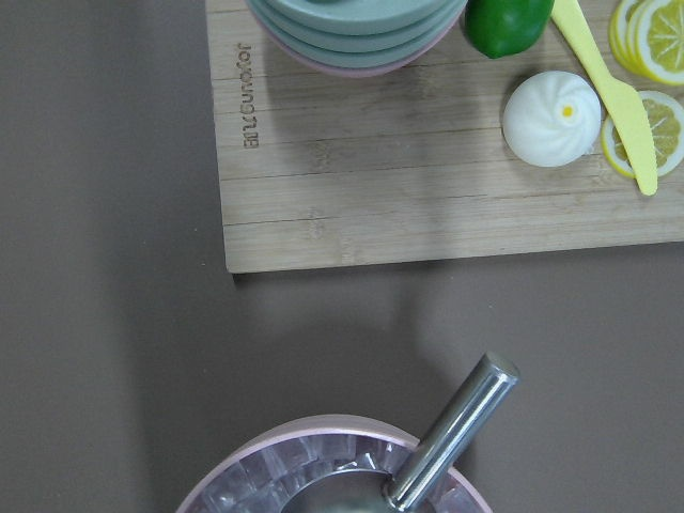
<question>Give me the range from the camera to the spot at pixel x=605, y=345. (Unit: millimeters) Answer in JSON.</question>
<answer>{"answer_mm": 347}</answer>
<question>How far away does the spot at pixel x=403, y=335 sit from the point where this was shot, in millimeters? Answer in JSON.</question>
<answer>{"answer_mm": 350}</answer>
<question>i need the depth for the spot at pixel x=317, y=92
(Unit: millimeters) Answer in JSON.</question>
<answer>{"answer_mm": 329}</answer>
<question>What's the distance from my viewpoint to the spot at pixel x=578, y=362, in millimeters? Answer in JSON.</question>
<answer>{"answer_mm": 348}</answer>
